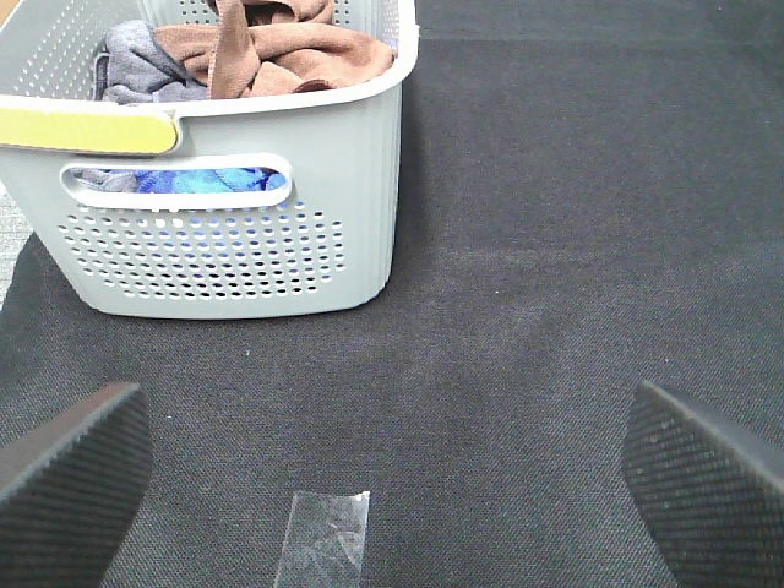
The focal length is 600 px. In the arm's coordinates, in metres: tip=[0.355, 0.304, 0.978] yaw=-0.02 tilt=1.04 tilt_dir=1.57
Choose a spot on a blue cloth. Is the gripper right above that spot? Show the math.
Blue cloth: pixel (184, 181)
Where the gripper would land: below the image
Gap right in the image ≈ -0.138 m
Gap up in the image ≈ 0.247 m
Image right, in the arm's axes = (cos(yaw), sin(yaw)) = (cos(-0.02), sin(-0.02)) = (1.000, -0.020)
Image up, in the arm's axes = (-sin(yaw), cos(yaw)) = (0.020, 1.000)
Move = gap right × image right + gap up × image up = -0.138 × (1.000, -0.020) + 0.247 × (0.020, 1.000) = (-0.133, 0.250) m
New position = tip + move = (0.355, 0.304) + (-0.133, 0.250) = (0.222, 0.554) m
Length of the move = √((-0.133)² + 0.250²) = 0.283 m
Lined up (within 0.02 m)? 0.283 ≥ 0.02, so no
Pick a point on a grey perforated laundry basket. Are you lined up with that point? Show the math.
Grey perforated laundry basket: pixel (233, 244)
Where the gripper would land: below the image
Gap right in the image ≈ -0.097 m
Gap up in the image ≈ 0.192 m
Image right, in the arm's axes = (cos(yaw), sin(yaw)) = (cos(-0.02), sin(-0.02)) = (1.000, -0.020)
Image up, in the arm's axes = (-sin(yaw), cos(yaw)) = (0.020, 1.000)
Move = gap right × image right + gap up × image up = -0.097 × (1.000, -0.020) + 0.192 × (0.020, 1.000) = (-0.093, 0.194) m
New position = tip + move = (0.355, 0.304) + (-0.093, 0.194) = (0.262, 0.498) m
Length of the move = √((-0.093)² + 0.194²) = 0.215 m
Lined up (within 0.02 m)? 0.215 ≥ 0.02, so no
